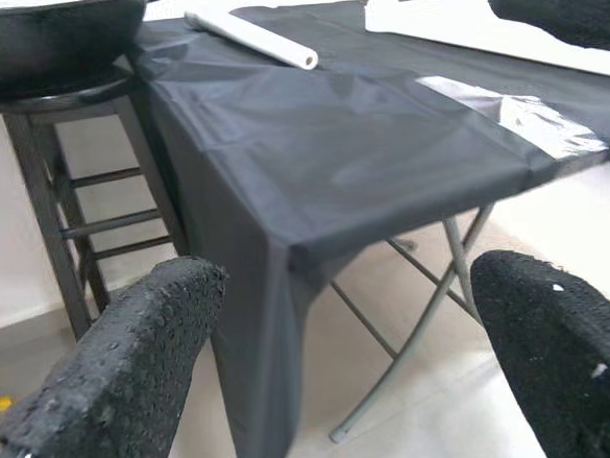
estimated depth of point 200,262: 9.6 centimetres
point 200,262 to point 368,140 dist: 27.1 centimetres
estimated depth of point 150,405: 6.8 centimetres
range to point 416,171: 30.0 centimetres
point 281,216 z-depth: 26.3 centimetres
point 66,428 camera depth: 5.4 centimetres
